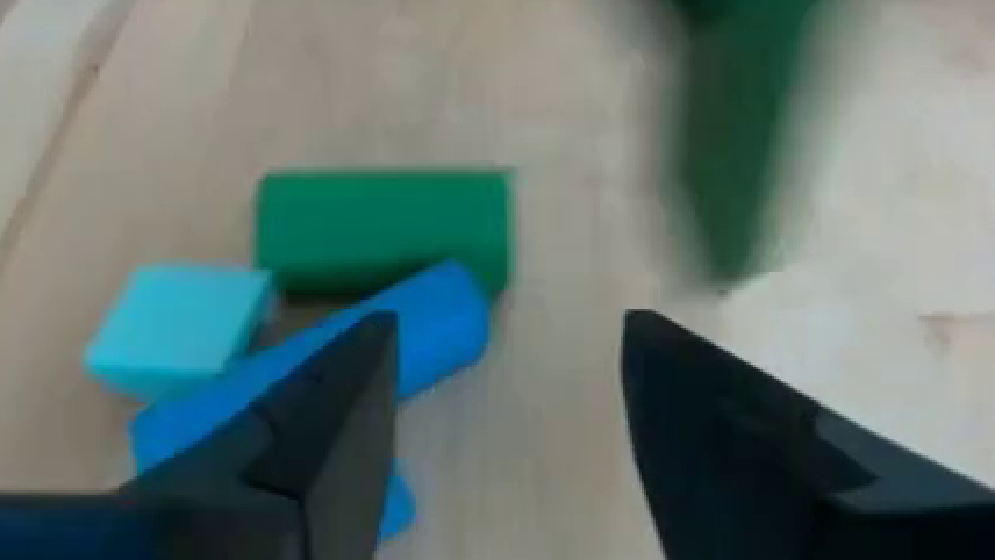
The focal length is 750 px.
Input: Suppose the green block near <359, 228> and the light blue cube near <189, 310> swapped spots. In the image, which side of the light blue cube near <189, 310> would the green block near <359, 228> then be on: right or left?
Output: Left.
Input: Sliding the green block near <359, 228> straight sideways in the image until it meets the light blue cube near <189, 310>, which direction would it travel: right or left?
Output: Left.
